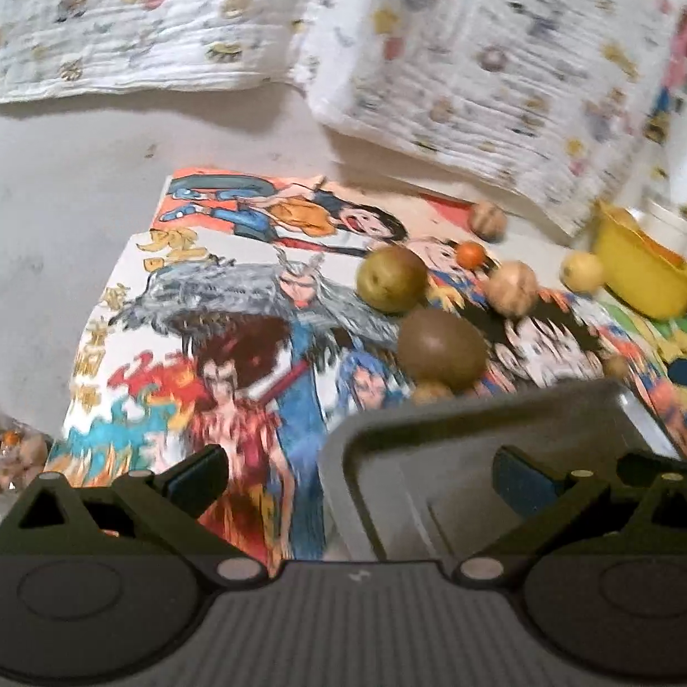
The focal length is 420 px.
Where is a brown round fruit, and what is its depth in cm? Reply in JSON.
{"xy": [444, 349], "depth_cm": 25.8}
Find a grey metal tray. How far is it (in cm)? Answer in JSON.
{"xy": [446, 453], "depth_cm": 23.1}
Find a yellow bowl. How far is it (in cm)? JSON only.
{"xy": [648, 282], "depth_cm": 45.3}
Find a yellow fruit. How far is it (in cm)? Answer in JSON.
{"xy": [582, 273], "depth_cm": 45.4}
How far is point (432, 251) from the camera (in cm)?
44.4
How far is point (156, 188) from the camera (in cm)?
43.2
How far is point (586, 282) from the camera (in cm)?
45.7
